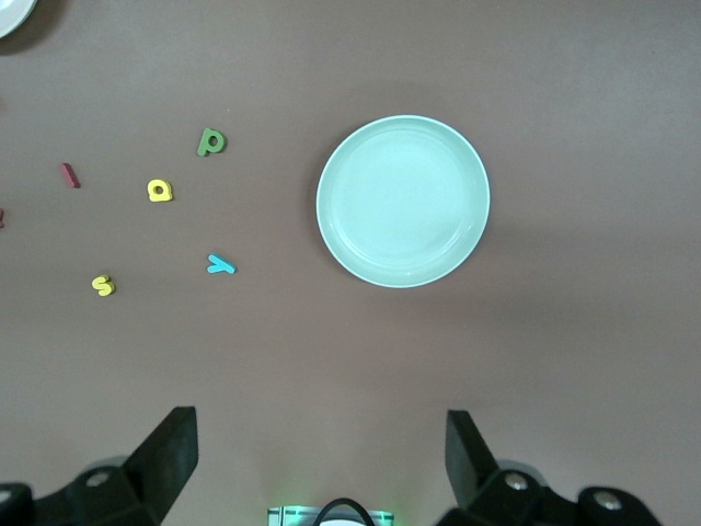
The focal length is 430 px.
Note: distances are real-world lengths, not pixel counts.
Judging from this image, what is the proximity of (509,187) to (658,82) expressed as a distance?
19.5 cm

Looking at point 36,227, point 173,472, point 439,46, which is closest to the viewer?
point 173,472

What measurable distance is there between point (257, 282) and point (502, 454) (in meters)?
0.442

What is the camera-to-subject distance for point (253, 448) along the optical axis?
61.9cm

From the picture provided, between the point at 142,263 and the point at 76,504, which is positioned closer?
the point at 76,504

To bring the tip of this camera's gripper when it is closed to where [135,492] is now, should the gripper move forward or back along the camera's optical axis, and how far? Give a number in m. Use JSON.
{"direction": "back", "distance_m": 0.054}

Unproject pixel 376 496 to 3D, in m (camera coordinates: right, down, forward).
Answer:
(0.036, 0.360, 0.652)

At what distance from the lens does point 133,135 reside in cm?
47.7

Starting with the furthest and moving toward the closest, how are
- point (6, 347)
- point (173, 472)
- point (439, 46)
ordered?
point (6, 347) > point (439, 46) > point (173, 472)

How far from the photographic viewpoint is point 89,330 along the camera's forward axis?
554 millimetres

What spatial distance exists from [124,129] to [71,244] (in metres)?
0.160

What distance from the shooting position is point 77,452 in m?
0.614

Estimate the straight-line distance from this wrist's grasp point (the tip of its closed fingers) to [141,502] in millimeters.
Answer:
69

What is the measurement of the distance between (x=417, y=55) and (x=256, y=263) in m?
0.304

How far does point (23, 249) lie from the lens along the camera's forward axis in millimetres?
516

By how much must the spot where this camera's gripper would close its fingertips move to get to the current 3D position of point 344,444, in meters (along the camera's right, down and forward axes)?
(-0.002, 0.203, 0.455)

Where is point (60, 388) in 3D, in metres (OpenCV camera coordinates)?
(-0.404, 0.171, 0.580)

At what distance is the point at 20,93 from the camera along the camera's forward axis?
0.461m

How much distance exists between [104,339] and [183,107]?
320 mm

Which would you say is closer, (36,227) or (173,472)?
(173,472)

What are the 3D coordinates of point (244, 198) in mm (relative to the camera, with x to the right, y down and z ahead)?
(-129, -78, 503)

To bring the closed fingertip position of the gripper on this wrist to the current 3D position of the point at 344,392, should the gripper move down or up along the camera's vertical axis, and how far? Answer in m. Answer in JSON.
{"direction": "down", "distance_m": 0.119}

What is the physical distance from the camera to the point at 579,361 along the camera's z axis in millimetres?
581

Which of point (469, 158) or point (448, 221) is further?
point (448, 221)

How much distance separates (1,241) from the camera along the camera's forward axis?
1.682 feet

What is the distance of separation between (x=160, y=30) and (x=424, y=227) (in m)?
0.361

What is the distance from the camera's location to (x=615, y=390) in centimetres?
59.7
